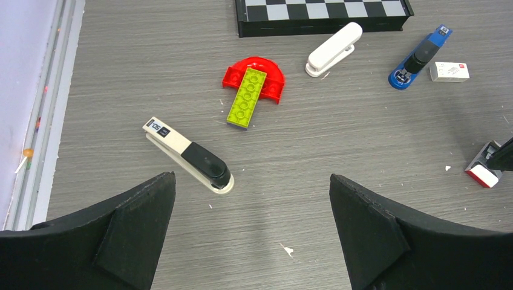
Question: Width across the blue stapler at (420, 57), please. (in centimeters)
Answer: 3.0 centimeters wide.

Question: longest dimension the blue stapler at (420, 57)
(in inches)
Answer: It comes to about 5.6 inches.

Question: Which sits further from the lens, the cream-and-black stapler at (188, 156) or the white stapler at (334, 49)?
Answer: That's the white stapler.

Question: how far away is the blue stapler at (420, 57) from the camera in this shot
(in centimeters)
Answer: It's about 39.6 centimeters away.

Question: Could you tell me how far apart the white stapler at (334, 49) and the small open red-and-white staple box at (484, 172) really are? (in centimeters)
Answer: roughly 28.7 centimeters

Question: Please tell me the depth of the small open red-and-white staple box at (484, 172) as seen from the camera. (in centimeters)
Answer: Around 37.9 centimeters.

